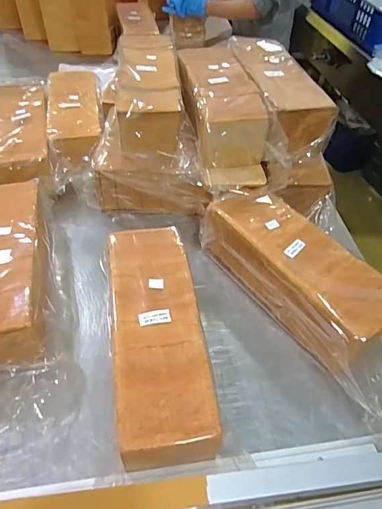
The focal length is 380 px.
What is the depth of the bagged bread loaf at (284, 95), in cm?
90.8
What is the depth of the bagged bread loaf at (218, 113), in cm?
86.6
